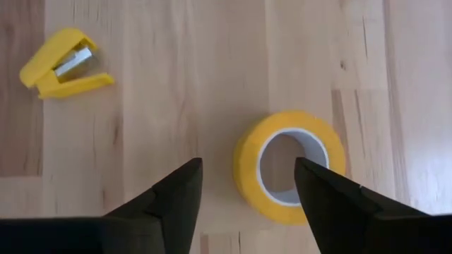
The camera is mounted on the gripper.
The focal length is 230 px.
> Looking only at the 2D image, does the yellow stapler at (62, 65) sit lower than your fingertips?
No
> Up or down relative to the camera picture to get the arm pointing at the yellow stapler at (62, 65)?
Up
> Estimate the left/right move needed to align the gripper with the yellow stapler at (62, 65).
Left: 0.100 m
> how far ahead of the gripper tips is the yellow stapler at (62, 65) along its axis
0.029 m
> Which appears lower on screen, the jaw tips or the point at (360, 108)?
The jaw tips
